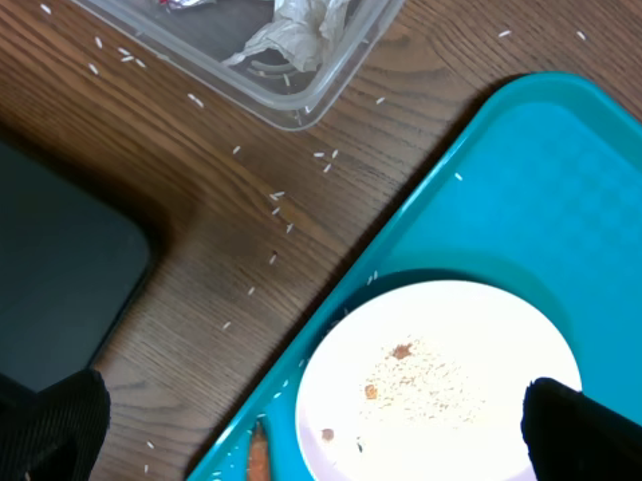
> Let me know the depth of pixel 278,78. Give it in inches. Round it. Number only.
10
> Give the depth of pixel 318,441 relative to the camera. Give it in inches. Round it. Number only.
12
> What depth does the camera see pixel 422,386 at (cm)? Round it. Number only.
29
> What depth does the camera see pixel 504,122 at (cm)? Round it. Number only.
27
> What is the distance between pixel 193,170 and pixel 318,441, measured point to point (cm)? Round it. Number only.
20
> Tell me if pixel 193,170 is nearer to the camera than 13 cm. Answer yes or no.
no
